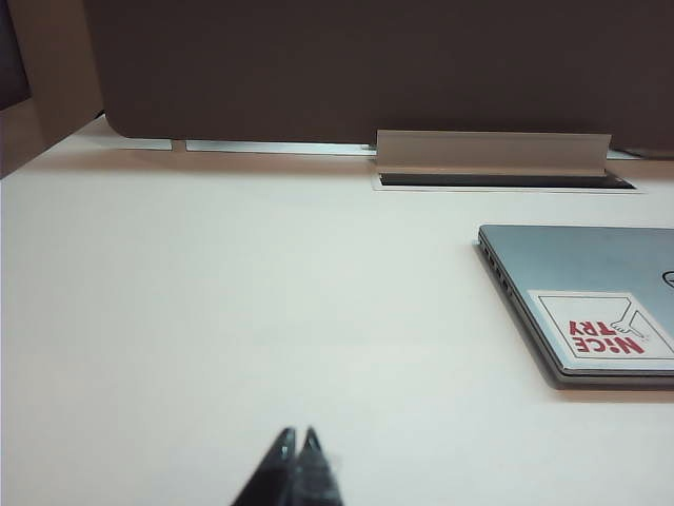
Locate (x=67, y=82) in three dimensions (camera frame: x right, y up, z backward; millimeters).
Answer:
(-1526, 941, -2635)

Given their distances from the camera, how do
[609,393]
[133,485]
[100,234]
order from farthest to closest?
[100,234] → [609,393] → [133,485]

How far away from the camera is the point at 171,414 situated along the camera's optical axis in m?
0.31

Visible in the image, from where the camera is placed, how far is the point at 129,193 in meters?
0.63

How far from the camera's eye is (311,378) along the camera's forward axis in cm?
34.4

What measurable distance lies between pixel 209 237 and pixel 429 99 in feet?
1.35

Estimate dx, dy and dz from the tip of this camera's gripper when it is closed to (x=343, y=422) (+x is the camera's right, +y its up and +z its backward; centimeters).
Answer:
(0.8, -7.1, -21.6)

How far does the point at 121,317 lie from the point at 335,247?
0.22 meters

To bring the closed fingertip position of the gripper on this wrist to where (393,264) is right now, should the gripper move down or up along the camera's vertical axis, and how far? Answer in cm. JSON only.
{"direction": "up", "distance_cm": 2.8}

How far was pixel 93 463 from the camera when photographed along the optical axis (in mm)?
279

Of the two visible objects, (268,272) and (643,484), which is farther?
(268,272)

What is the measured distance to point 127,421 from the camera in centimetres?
30.7

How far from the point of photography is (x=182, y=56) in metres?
0.70

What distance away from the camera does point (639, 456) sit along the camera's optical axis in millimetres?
294

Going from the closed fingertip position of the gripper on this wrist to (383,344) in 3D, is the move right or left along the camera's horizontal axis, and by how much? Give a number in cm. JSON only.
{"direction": "right", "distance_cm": 3.9}

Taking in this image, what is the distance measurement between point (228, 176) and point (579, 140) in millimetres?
547

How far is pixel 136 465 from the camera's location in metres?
0.28

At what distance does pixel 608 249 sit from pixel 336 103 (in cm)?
44.2

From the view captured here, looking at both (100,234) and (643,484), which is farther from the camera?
(100,234)

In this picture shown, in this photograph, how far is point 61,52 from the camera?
254.8 centimetres

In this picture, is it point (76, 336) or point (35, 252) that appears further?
point (35, 252)

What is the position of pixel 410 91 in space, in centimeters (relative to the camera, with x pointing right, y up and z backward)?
(9.8, 24.9, -73.2)

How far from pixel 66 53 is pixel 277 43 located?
244.1 centimetres

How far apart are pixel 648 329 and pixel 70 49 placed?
9.771ft

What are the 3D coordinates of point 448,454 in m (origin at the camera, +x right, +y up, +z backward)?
(0.062, -0.122, -0.291)

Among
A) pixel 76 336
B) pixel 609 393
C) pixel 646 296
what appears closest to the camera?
pixel 609 393

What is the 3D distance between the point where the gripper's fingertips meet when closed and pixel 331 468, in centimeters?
20.6
